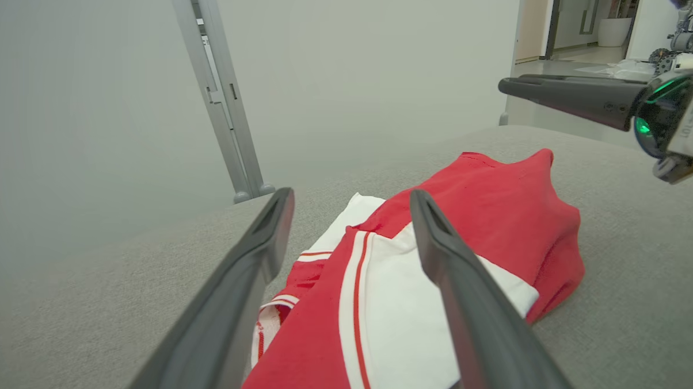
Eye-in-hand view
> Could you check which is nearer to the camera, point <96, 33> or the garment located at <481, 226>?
garment located at <481, 226>
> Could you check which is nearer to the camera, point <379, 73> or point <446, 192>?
point <446, 192>
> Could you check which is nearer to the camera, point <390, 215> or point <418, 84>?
point <390, 215>
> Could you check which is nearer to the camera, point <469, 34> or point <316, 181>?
point <316, 181>
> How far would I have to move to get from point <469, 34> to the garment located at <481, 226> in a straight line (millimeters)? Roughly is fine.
841
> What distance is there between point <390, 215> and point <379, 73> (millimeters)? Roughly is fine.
580
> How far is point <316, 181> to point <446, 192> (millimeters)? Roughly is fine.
208
